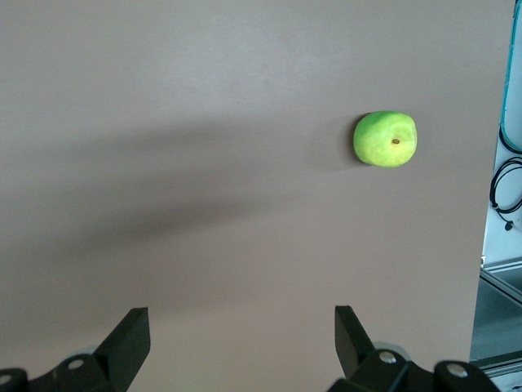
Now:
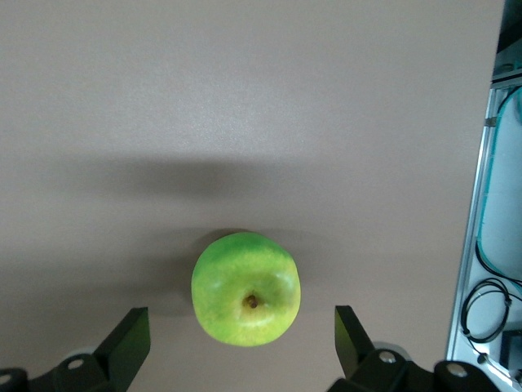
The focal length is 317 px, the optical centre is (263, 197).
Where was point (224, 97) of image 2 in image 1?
[357, 33]
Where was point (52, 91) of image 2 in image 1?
[266, 47]
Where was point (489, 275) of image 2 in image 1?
[513, 155]
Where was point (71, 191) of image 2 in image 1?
[280, 104]
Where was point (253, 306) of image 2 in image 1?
[397, 143]
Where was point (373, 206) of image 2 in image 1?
[445, 85]
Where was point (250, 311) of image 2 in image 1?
[396, 146]
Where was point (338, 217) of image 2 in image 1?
[425, 96]
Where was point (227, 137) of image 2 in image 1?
[360, 57]
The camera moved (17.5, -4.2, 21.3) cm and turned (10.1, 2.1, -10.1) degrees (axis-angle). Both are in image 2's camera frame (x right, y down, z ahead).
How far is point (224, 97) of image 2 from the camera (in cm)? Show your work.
In image 1: (357, 33)
Lens distortion: small
Corrected for the turn = (357, 33) rotated by (-10.1, -2.1, 10.1) degrees = (359, 116)
Shift in x = 359 − 224 = 135 px
Pixels from centre = 359 − 263 = 96 px
Depth = (focal length × move right − pixels from centre × move ahead) ÷ shift = (317 × 17.5 − 96 × 21.3) ÷ 135 = (5547.5 − 2044.8) ÷ 135 = 3502.7 ÷ 135 = 25.9 cm
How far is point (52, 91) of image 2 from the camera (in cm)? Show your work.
In image 1: (266, 47)
Lens distortion: small
Corrected for the turn = (266, 47) rotated by (-10.1, -2.1, 10.1) degrees = (274, 112)
Shift in x = 274 − 52 = 222 px
Pixels from centre = 274 − 263 = 11 px
Depth = (focal length × move right − pixels from centre × move ahead) ÷ shift = (317 × 17.5 − 11 × 21.3) ÷ 222 = (5547.5 − 234.3) ÷ 222 = 5313.2 ÷ 222 = 23.9 cm
